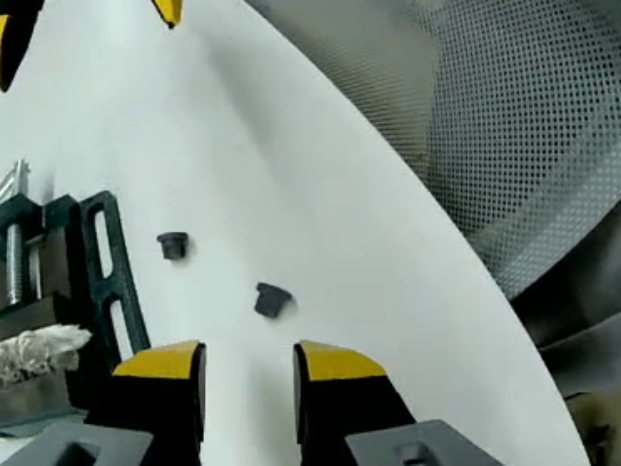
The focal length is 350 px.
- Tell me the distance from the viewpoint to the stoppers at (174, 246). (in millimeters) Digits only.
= 196
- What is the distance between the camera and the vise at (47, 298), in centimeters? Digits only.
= 14.6
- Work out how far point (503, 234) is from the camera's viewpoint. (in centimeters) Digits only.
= 19.0
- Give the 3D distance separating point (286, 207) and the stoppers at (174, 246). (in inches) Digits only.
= 2.8
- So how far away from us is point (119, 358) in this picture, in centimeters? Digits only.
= 17.2
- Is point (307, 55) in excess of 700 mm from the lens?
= no
